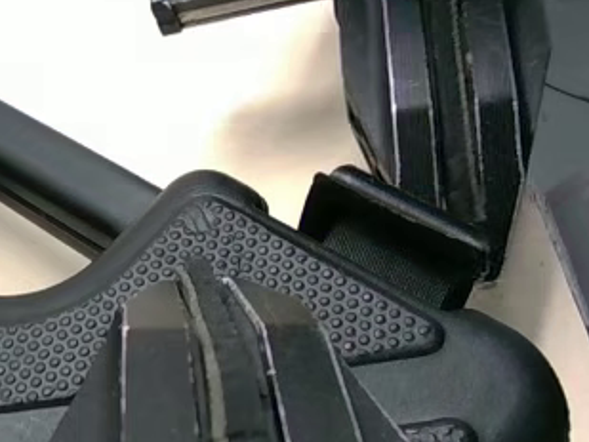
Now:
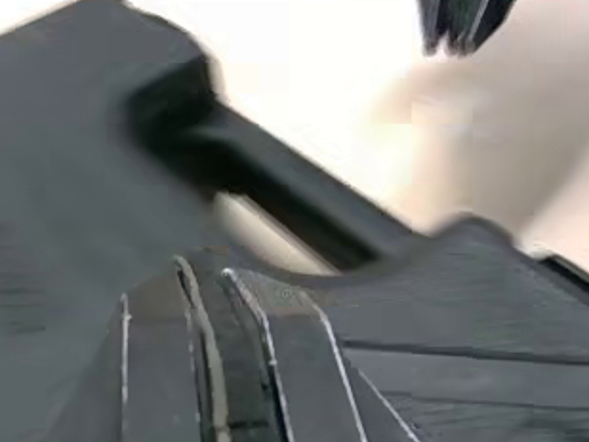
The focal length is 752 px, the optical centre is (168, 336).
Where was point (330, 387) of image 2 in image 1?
on the gripper
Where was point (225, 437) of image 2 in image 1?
on the gripper
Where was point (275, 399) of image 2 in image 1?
on the gripper
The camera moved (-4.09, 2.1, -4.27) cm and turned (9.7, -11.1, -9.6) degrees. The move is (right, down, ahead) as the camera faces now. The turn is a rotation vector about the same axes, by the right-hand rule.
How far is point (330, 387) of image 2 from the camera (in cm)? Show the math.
In image 1: it moves with the camera, so can't triangulate
Depth by eye ≈ 6.7 cm
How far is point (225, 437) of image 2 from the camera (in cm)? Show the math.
In image 1: it moves with the camera, so can't triangulate
Depth by eye ≈ 6.2 cm
